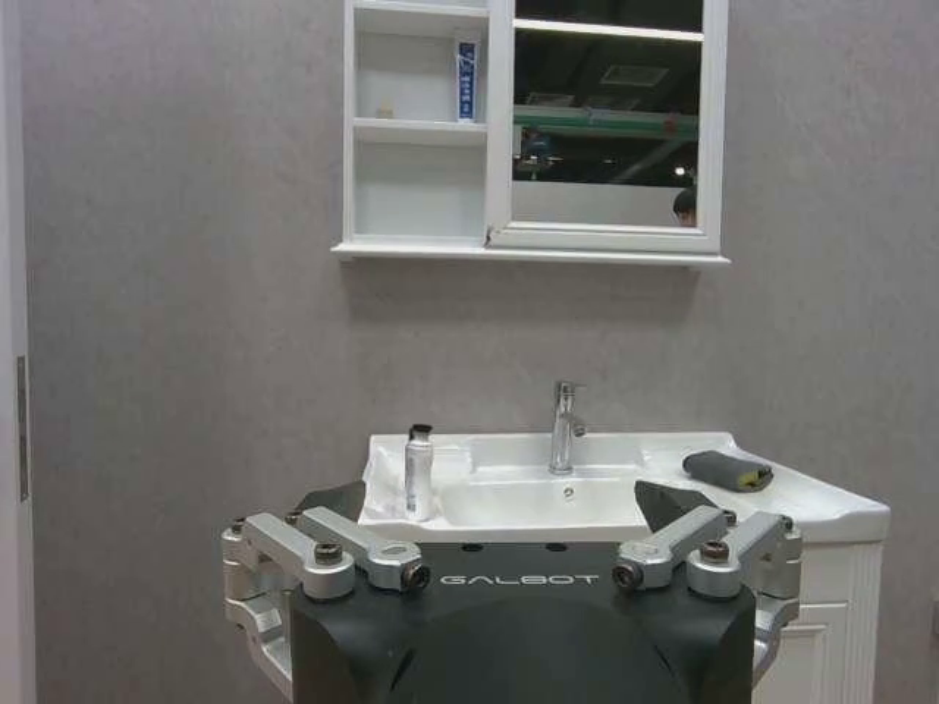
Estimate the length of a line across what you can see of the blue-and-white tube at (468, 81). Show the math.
True span ≈ 18.0 cm
Endpoints: (468, 31), (468, 122)
Apparent span = 122 − 31 = 91 px
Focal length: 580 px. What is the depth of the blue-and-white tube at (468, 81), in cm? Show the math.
Depth = focal length × true span / apparent span = 580 × 18.0 / 91 = 114.7 cm
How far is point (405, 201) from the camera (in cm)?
122.0
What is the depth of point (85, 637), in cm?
123.2
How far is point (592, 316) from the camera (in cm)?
127.8
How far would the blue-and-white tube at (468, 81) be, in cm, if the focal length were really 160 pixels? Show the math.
Depth = focal length × true span / apparent span = 160 × 18.0 / 91 = 31.6 cm
